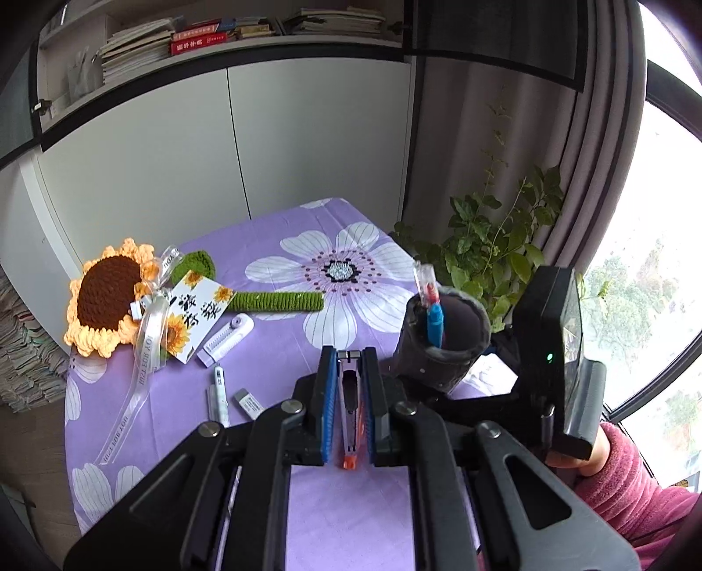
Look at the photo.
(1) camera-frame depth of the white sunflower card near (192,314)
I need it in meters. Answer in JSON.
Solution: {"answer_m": 0.280}
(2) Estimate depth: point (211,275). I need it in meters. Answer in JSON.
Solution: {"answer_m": 0.355}
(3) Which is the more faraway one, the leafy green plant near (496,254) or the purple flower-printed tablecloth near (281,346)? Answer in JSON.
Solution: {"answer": "leafy green plant"}
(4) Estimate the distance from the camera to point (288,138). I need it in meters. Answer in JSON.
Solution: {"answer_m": 0.594}
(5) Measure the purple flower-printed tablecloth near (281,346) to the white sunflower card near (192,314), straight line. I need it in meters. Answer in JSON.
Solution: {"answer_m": 0.116}
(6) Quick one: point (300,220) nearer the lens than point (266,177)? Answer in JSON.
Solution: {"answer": true}
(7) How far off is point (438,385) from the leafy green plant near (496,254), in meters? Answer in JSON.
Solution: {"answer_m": 0.446}
